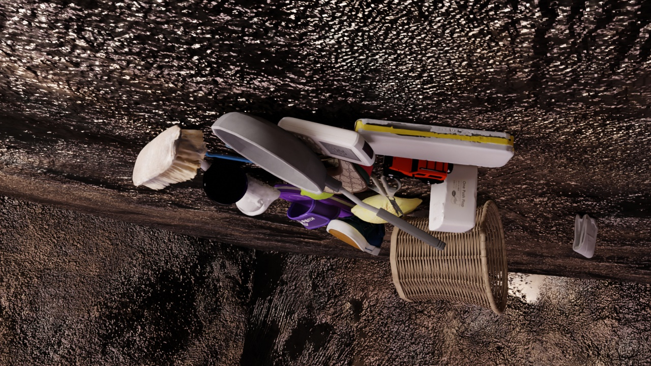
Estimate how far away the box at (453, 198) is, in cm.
79.7
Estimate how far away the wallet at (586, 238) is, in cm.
100.2
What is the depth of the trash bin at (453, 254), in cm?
121.8
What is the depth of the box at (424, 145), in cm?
62.4
